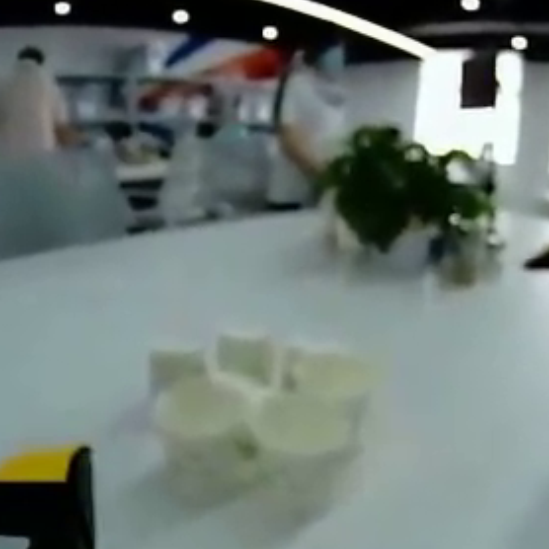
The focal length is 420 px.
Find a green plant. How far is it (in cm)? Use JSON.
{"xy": [390, 188], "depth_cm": 79.0}
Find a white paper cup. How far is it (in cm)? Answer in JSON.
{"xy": [202, 417], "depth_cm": 28.9}
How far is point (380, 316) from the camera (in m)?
0.677
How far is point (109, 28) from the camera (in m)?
4.004
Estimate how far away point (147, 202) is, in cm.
247.4
